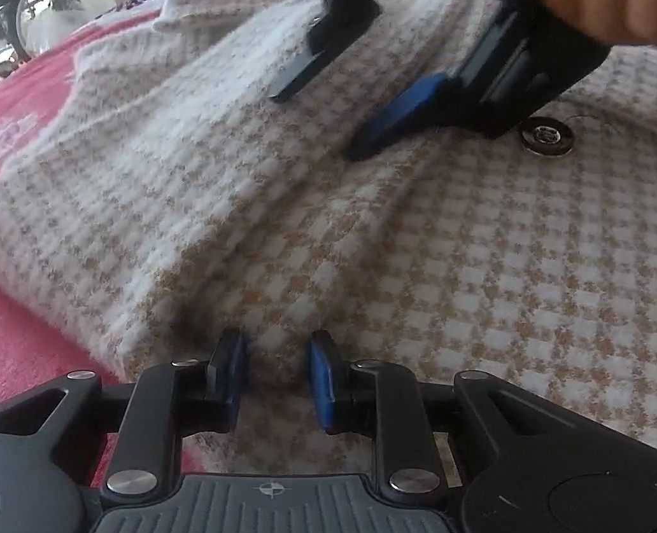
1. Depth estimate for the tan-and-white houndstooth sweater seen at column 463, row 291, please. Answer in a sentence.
It's 149 mm away.
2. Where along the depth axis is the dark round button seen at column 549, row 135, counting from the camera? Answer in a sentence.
It's 188 mm away.
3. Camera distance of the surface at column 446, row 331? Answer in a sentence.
The depth is 141 mm.
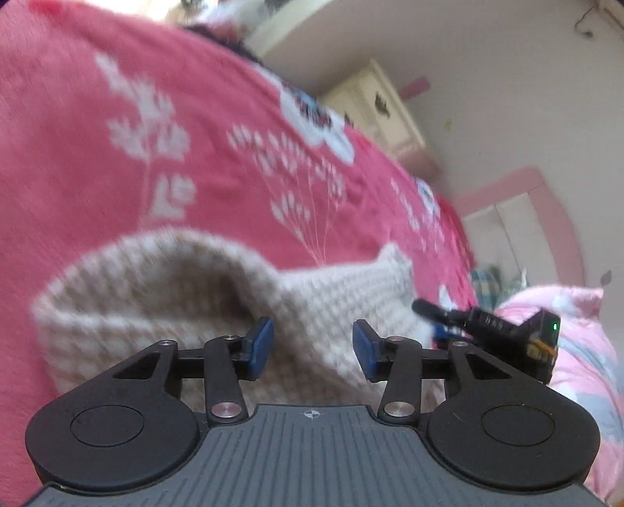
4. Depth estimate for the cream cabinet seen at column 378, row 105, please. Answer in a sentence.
It's 1141 mm away.
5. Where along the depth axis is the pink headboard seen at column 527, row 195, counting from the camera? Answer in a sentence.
It's 1023 mm away.
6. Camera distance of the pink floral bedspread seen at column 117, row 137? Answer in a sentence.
The depth is 159 mm.
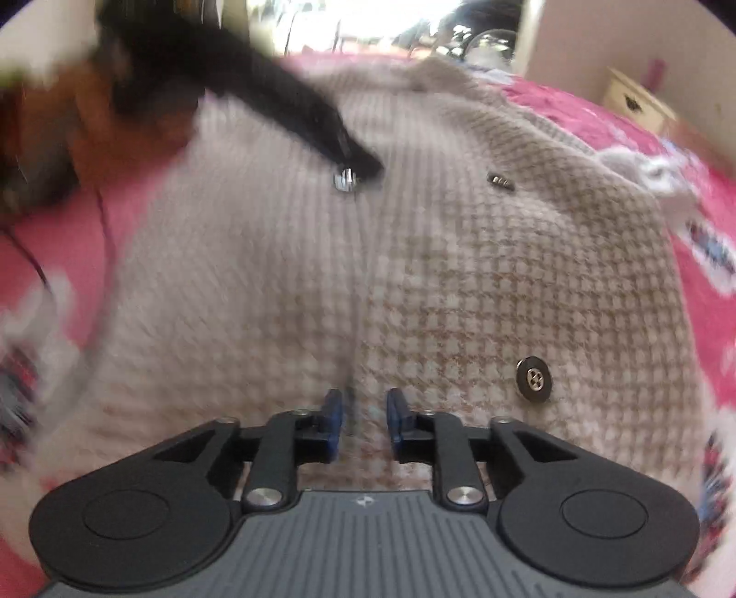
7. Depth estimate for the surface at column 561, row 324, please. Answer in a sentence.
It's 187 mm away.
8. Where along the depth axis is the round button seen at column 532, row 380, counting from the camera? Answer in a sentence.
It's 169 mm away.
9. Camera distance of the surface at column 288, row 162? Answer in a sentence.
The depth is 271 mm.
